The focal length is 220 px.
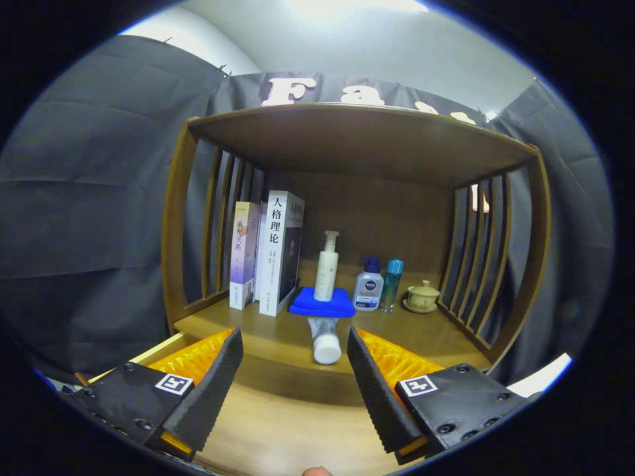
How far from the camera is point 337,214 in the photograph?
0.555 m

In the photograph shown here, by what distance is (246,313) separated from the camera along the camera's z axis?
37.7 centimetres

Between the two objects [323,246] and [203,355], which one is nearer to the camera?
[203,355]

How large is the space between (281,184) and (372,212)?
0.846ft

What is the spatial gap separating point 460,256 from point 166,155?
3.634 feet

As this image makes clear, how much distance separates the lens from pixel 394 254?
20.97 inches

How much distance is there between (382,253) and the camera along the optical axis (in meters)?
0.538

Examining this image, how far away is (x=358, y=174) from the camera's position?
0.534 meters

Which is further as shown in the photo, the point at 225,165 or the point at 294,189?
the point at 294,189

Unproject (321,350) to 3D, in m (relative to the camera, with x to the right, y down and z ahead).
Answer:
(0.008, 0.164, 0.241)

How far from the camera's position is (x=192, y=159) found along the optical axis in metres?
0.284

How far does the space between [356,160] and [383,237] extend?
0.231 meters

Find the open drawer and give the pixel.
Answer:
(270, 423)

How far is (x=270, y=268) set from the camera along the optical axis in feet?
1.245

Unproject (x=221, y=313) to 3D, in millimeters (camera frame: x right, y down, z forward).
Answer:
(-178, 161, 356)

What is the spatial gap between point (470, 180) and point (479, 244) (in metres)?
0.173

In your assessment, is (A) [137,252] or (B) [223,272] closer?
(B) [223,272]

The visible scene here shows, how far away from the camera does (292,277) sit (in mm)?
477
